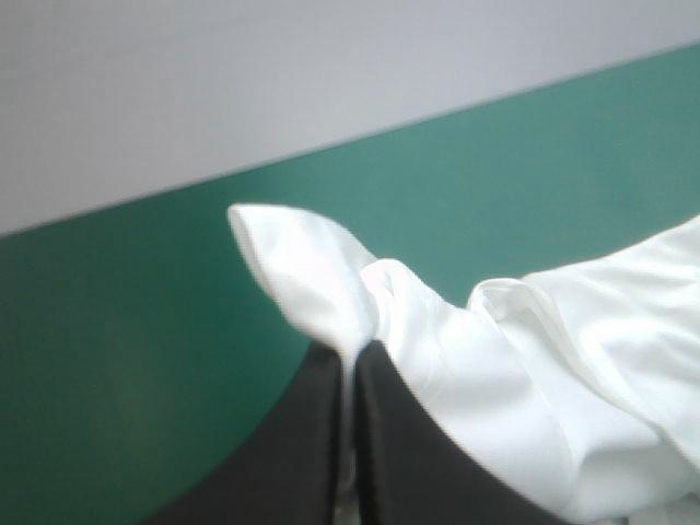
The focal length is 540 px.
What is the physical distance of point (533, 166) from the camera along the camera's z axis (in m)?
0.599

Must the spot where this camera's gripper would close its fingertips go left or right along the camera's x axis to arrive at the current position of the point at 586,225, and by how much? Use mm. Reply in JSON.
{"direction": "right", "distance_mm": 242}

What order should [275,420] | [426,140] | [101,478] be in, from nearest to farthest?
[275,420], [101,478], [426,140]

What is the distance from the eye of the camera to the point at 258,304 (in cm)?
54.5

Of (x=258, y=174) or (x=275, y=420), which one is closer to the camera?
(x=275, y=420)

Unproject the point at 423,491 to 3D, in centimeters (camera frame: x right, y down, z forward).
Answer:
(0.9, 3.0, 6.5)

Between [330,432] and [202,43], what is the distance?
776mm

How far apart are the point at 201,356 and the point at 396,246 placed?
22.2cm

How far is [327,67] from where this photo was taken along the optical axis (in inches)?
28.38

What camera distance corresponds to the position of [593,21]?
718mm

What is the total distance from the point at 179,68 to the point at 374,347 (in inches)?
28.45

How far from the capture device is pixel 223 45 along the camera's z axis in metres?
0.763

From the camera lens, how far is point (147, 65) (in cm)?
75.7

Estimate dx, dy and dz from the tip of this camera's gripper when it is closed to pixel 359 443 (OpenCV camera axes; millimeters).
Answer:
(1, 7, -20)

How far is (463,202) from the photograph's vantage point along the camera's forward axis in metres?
0.584

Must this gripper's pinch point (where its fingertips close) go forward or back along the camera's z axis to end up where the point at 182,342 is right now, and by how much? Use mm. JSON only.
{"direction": "forward", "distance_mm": 412}

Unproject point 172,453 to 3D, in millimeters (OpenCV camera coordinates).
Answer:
(-151, 190, 474)

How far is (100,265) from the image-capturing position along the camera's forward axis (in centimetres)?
59.5

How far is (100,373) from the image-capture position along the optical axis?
20.66 inches

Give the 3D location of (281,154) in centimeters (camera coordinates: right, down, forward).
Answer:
(-7.6, -9.7, 64.6)

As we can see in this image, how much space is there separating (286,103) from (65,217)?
29.5 cm

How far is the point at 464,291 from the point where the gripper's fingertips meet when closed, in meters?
0.421

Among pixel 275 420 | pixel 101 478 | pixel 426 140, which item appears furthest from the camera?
pixel 426 140

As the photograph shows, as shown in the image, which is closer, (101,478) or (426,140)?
(101,478)

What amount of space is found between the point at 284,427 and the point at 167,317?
50.1 centimetres

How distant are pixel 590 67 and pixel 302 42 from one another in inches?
14.72

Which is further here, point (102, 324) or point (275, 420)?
point (102, 324)
